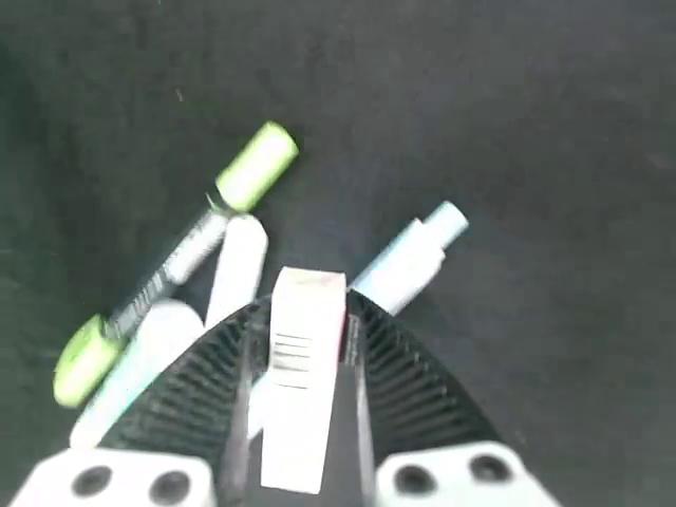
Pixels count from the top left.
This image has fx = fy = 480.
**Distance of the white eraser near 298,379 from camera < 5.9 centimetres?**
no

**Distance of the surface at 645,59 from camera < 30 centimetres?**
yes

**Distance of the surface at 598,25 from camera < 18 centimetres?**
yes

